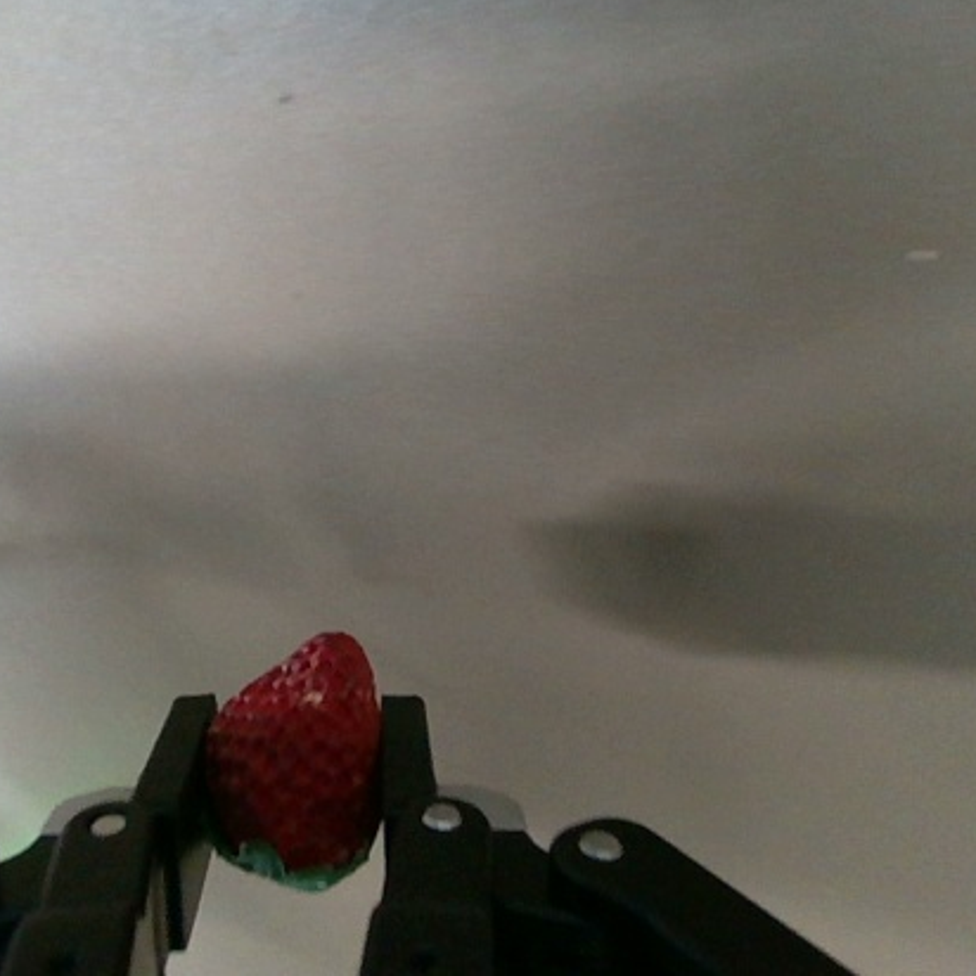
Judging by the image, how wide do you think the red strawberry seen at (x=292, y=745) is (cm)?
Something like 2.6 centimeters.

